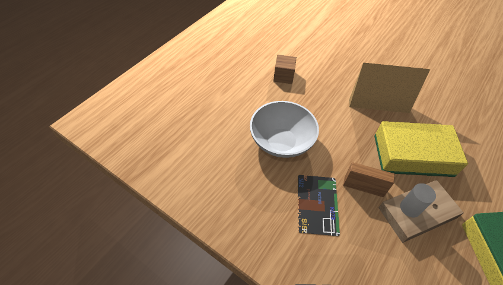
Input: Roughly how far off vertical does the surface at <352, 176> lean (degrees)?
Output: 0 deg
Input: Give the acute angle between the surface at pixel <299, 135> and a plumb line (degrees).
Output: 54 deg
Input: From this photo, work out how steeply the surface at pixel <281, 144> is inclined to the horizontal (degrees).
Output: 0 deg
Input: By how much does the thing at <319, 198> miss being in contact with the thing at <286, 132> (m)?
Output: 0.028 meters
